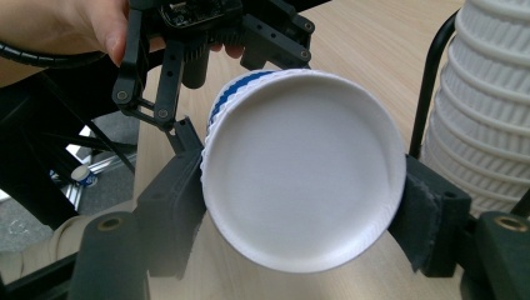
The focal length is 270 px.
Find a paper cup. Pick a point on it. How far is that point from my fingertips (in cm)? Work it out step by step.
Where the fingertips would meet: pixel (285, 165), depth: about 11.2 cm
Paper cup: pixel (304, 171), depth: about 8.0 cm
Forward = object depth - fingertip depth = 8.0 - 11.2 = -3.2 cm
Right of the fingertips: about 0.3 cm
Down from the fingertips: about 0.0 cm
Distance = sqrt(forward^2 + right^2 + down^2) = sqrt((-3.2)^2 + 0.3^2 + 0.0^2) = 3.2 cm
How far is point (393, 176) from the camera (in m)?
0.08
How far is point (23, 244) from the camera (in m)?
1.21
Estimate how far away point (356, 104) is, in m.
0.08
